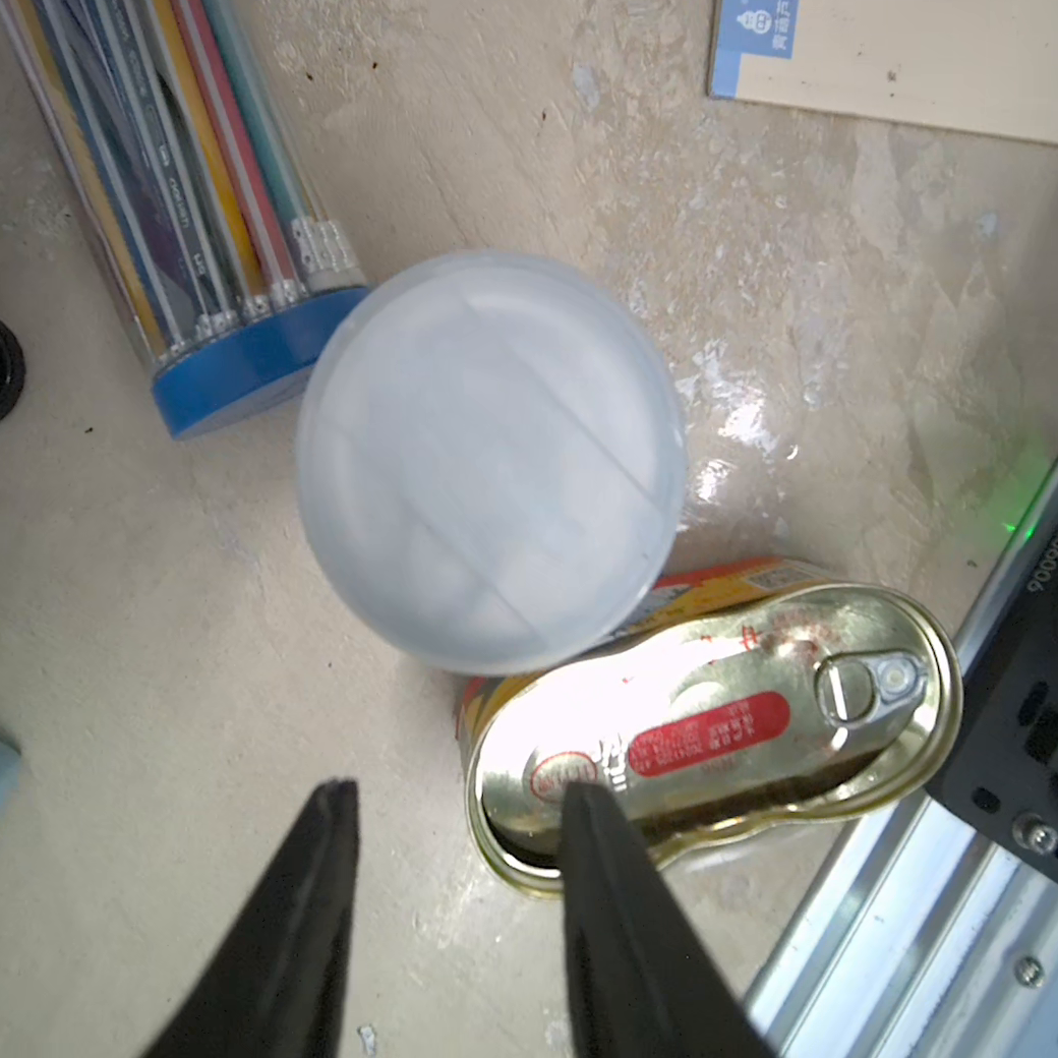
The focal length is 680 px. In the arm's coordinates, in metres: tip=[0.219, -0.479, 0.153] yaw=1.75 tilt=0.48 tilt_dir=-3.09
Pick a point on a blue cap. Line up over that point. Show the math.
Blue cap: pixel (243, 374)
Going straight down, the gripper lands at: (447, 599)
Error right in the picture ~ -0.048 m
Error up in the picture ~ 0.064 m
Picture right, in the arm's axes = (cos(yaw), sin(yaw)) = (cos(1.75), sin(1.75)) = (-0.178, 0.984)
Picture up, in the arm's axes = (-sin(yaw), cos(yaw)) = (-0.984, -0.178)
Move = error right * picture right + error up * picture up = -0.048 * (-0.178, 0.984) + 0.064 * (-0.984, -0.178) = (-0.054, -0.059) m
Goal = tip + move = (0.219, -0.479) + (-0.054, -0.059) = (0.165, -0.538) m
Distance to move = sqrt((-0.054)**2 + (-0.059)**2) = 0.080 m
Lined up before the move (within 0.02 m)? 0.080 >= 0.02, so no
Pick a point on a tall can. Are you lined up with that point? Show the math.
Tall can: pixel (765, 705)
Going straight down, the gripper lands at: (447, 599)
Error right in the picture ~ 0.091 m
Error up in the picture ~ -0.023 m
Picture right, in the arm's axes = (cos(yaw), sin(yaw)) = (cos(1.75), sin(1.75)) = (-0.178, 0.984)
Picture up, in the arm's axes = (-sin(yaw), cos(yaw)) = (-0.984, -0.178)
Move = error right * picture right + error up * picture up = 0.091 * (-0.178, 0.984) + (-0.023) * (-0.984, -0.178) = (0.006, 0.094) m
Goal = tip + move = (0.219, -0.479) + (0.006, 0.094) = (0.225, -0.385) m
Distance to move = sqrt(0.006**2 + 0.094**2) = 0.094 m
Lined up (within 0.02 m)? 0.094 >= 0.02, so no
